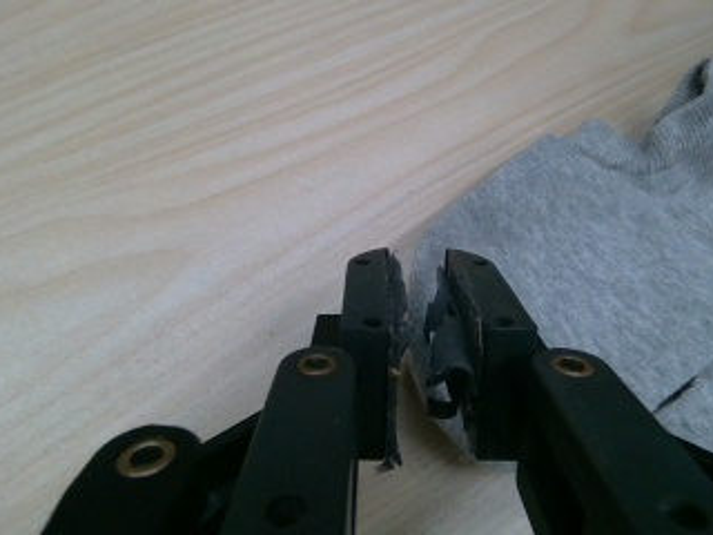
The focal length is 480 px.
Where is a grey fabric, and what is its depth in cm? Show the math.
Location: (649, 239)
Opposite edges: (543, 141), (711, 360)
Apparent size = √((711 − 543)² + (360 − 141)²) = 276 px
Actual size ≈ 8.0 cm
Distance = focal length × actual size / apparent size = 480 × 8.0 / 276 = 13.9 cm
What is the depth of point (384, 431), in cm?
7.7
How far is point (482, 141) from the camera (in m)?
0.164
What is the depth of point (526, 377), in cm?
7.5
